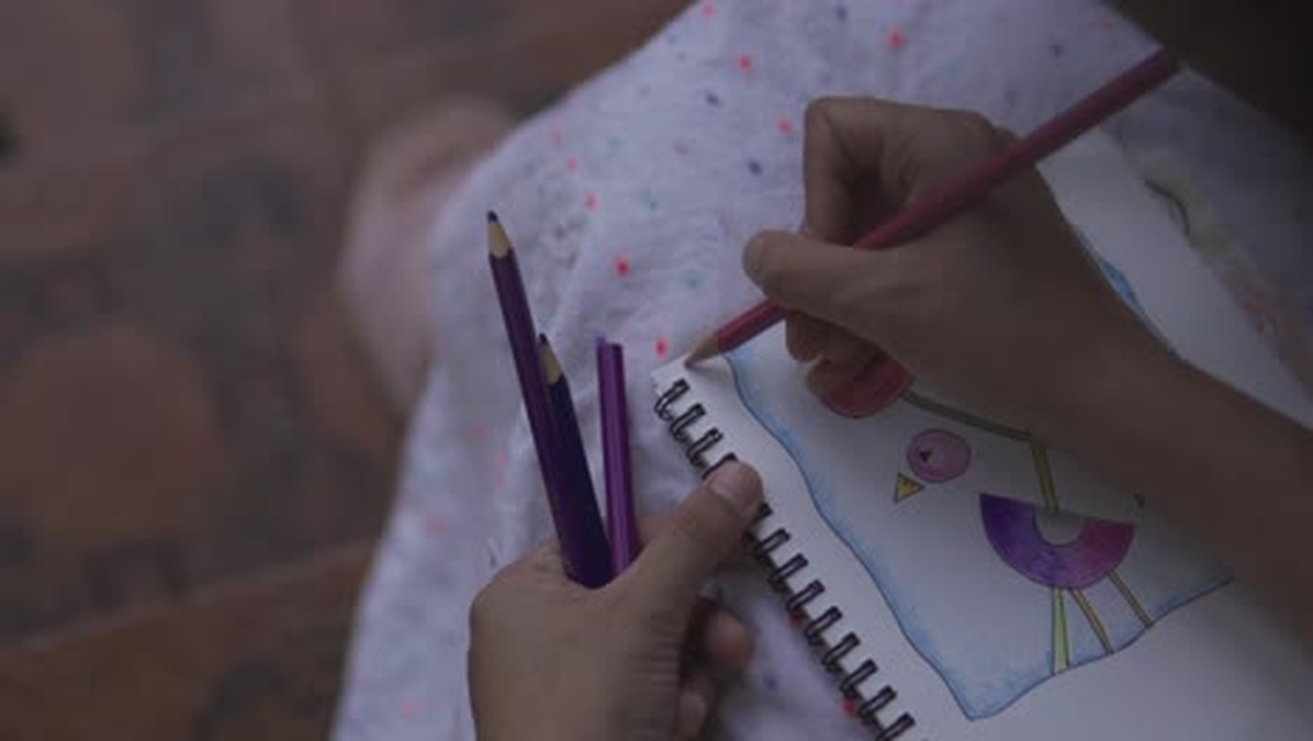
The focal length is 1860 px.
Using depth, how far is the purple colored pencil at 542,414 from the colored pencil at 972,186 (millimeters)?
It comes to 138 mm.
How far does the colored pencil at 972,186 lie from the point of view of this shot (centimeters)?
Close to 51.4 cm.
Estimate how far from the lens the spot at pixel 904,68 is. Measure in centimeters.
The depth is 61.8 cm.
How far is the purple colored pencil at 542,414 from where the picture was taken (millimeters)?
I'd say 536 mm.
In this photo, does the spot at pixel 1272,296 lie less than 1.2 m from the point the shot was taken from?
Yes
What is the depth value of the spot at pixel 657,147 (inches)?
It's roughly 24.2 in from the lens.
